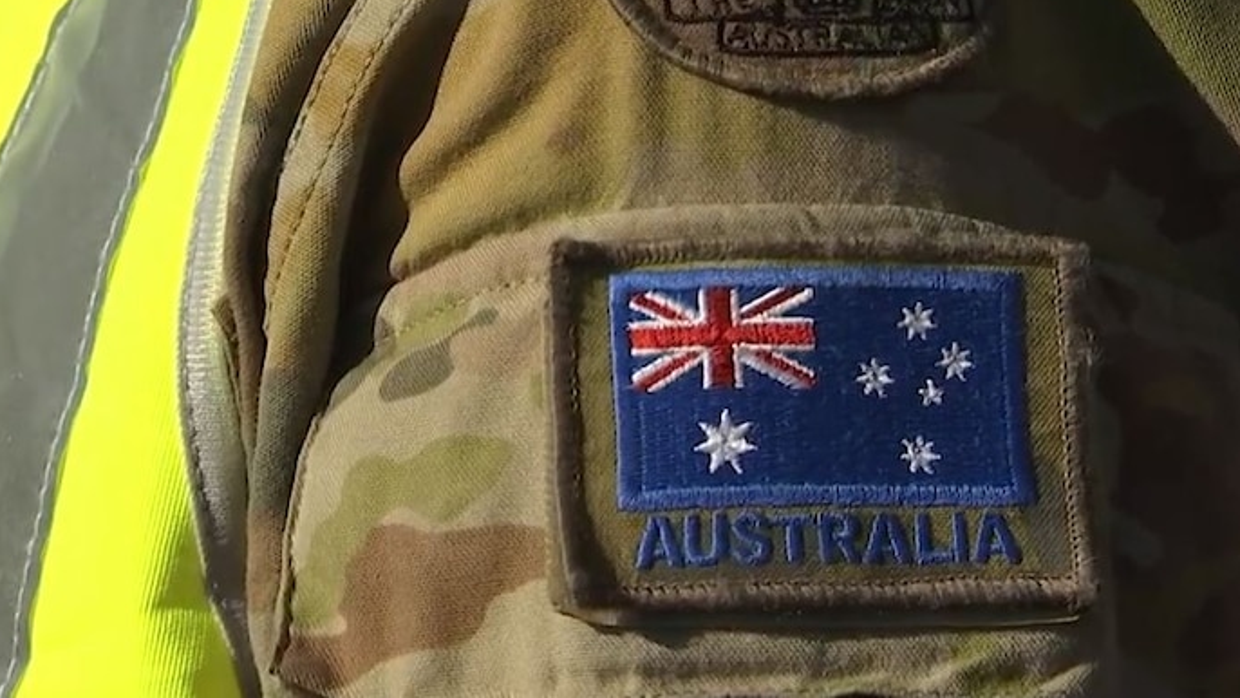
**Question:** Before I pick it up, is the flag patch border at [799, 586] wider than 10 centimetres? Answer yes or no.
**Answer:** No.

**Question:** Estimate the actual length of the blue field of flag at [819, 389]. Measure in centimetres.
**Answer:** 6.0 centimetres.

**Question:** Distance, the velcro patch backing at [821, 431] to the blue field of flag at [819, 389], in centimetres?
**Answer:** 0.6 centimetres.

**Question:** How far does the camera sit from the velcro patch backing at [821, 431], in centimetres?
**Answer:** 38.7 centimetres.

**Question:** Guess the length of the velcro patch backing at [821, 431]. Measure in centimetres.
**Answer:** 7.8 centimetres.

